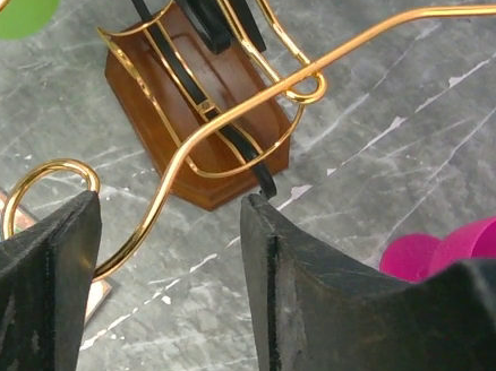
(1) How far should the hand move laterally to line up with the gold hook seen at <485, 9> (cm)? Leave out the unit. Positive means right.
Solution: +12.2
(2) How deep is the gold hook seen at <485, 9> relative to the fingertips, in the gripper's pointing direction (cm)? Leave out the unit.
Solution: 7.3
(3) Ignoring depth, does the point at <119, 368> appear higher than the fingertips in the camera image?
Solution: no
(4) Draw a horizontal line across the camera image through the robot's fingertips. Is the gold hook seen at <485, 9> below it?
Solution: no
